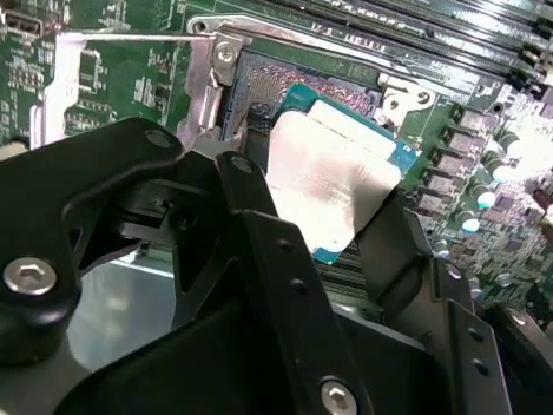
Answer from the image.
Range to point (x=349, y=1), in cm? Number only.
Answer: 17.1
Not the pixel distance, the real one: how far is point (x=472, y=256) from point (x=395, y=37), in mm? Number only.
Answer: 118
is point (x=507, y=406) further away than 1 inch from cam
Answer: Yes
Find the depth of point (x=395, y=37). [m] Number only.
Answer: 0.178
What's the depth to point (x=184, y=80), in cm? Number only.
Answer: 19.3
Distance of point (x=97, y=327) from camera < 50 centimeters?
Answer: Yes
